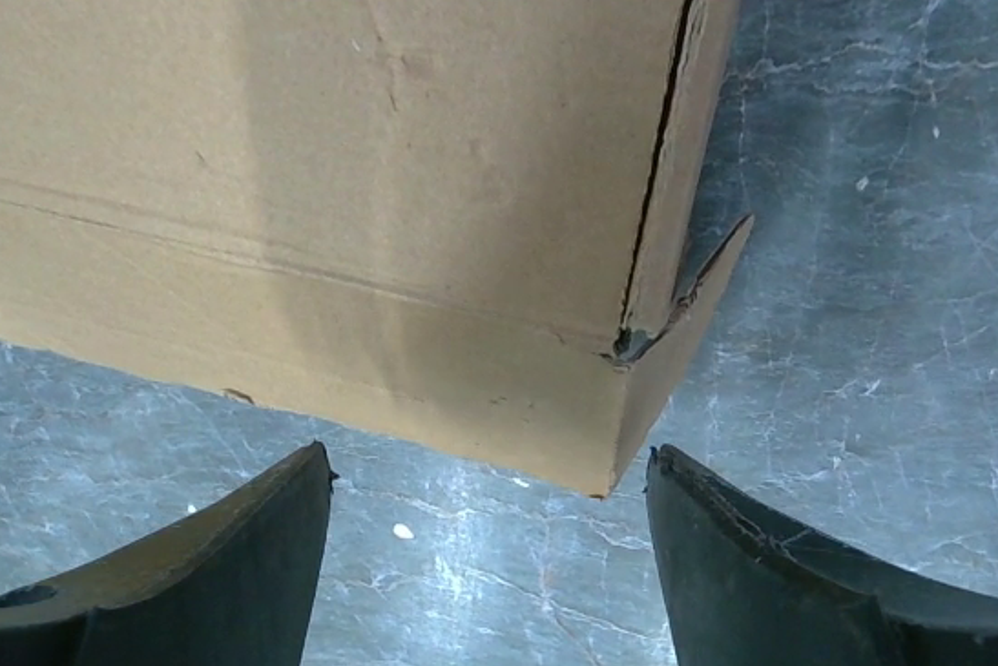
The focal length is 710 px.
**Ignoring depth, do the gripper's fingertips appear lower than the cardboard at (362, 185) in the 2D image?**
Yes

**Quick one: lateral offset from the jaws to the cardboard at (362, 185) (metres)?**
Left: 0.021 metres

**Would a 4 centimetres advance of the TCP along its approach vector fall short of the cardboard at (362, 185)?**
No

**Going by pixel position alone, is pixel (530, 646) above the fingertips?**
No

